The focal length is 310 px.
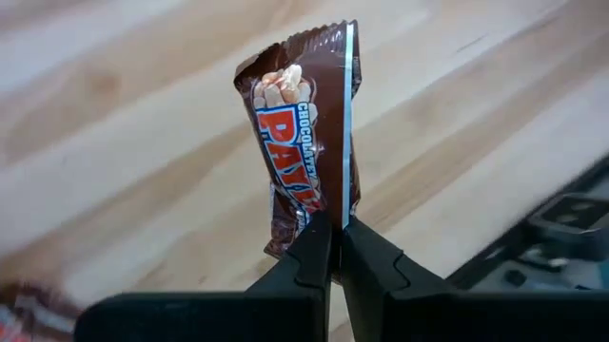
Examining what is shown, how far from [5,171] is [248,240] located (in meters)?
0.153

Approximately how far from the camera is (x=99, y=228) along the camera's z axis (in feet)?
0.643

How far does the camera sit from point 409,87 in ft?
0.794

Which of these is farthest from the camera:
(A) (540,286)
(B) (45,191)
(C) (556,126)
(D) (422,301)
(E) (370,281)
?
(C) (556,126)

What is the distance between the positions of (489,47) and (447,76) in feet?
0.163

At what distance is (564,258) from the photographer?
22.5 cm

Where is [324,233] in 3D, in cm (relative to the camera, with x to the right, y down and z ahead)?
(0.5, 1.7, 8.7)

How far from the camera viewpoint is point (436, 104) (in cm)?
24.7

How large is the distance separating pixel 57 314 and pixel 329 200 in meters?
0.189

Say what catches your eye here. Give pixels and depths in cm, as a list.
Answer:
- dark brown candy bar [304, 134]: 9.4 cm

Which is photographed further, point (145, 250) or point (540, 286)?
point (540, 286)

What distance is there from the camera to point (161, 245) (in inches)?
8.03

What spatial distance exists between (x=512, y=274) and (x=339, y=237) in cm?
23.7

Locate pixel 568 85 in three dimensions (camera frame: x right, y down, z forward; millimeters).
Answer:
(237, -80, 277)

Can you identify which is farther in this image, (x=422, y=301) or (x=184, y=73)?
(x=184, y=73)

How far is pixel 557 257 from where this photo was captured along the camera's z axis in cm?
22.8

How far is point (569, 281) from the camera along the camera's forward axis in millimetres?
226

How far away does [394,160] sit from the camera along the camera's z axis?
23.9 cm
